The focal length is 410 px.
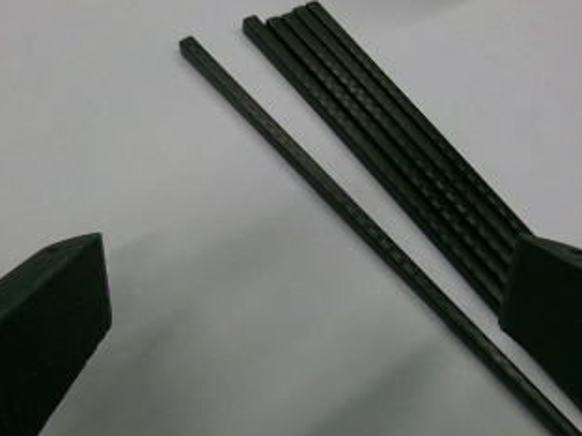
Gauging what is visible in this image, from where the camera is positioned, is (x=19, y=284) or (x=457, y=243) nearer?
(x=19, y=284)

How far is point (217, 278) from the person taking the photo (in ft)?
0.382

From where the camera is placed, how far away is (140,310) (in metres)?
0.110

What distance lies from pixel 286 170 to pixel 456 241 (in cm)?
5.8

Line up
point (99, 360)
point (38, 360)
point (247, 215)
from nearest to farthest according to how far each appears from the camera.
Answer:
point (38, 360) < point (99, 360) < point (247, 215)

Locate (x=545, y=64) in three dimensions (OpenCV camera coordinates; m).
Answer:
(0.108, -0.066, 0.178)

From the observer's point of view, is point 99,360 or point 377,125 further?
point 377,125

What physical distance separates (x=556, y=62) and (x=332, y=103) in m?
0.107

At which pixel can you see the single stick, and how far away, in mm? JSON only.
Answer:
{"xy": [355, 211], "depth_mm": 130}

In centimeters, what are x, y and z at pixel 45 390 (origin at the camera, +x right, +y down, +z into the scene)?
(-4.0, 2.8, 6.3)

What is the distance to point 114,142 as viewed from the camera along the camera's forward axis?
132 millimetres

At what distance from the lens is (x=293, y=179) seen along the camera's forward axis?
135 millimetres

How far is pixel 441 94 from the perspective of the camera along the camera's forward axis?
16.2 cm

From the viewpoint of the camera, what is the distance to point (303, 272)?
121mm

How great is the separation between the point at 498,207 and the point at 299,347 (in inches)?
3.18

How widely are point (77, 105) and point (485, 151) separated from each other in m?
0.147

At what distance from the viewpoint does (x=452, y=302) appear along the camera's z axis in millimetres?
121

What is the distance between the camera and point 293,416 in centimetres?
10.4
